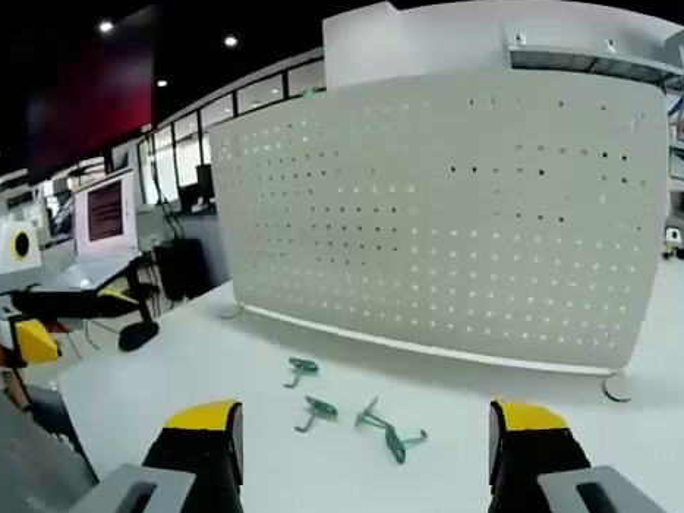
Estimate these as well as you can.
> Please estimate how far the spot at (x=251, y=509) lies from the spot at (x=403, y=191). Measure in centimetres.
About 38.8 cm.
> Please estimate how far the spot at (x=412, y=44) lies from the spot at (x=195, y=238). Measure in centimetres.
About 257.5 cm.
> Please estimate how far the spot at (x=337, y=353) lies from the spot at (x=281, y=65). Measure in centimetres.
About 428.0 cm.
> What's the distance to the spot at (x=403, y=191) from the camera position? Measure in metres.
It's roughly 0.370 m from the lens.
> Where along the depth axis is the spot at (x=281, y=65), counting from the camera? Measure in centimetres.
The depth is 360.8 cm.
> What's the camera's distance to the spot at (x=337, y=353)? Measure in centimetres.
Roughly 44.8 cm from the viewpoint.
